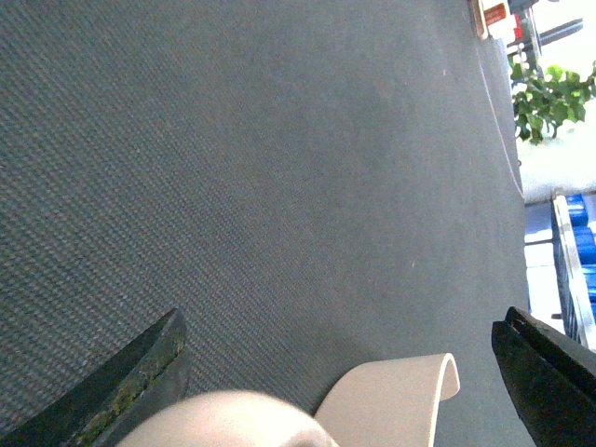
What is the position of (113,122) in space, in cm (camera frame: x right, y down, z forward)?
(-6.4, -3.6, 12.3)

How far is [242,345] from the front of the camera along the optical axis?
0.154 m

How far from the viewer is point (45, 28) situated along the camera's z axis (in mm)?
116

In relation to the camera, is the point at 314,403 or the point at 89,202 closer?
the point at 89,202

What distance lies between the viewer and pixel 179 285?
0.137 m

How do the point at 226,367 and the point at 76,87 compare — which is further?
the point at 226,367

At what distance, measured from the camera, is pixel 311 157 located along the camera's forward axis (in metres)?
0.225

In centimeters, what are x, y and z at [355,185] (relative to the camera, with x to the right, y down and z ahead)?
(3.3, -3.3, 26.3)

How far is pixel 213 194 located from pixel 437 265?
279mm

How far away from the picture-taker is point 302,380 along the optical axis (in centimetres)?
18.0

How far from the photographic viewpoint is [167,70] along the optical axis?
0.494ft

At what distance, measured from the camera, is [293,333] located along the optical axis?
7.14 inches

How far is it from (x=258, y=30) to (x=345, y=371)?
7.74 inches

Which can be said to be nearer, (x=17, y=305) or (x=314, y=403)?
(x=17, y=305)

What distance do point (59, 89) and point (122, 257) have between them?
2.12 inches

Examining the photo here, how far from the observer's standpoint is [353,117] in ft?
0.941

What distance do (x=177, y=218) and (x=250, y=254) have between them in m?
0.039

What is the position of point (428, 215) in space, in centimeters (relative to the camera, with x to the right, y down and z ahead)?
(12.5, -1.8, 38.8)

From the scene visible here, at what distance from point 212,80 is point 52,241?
10.1cm

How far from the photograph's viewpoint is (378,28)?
38.9cm

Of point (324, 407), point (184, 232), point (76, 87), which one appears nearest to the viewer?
point (76, 87)

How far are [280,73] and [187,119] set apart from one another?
84 mm

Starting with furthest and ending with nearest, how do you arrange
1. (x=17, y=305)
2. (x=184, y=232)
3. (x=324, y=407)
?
(x=324, y=407)
(x=184, y=232)
(x=17, y=305)
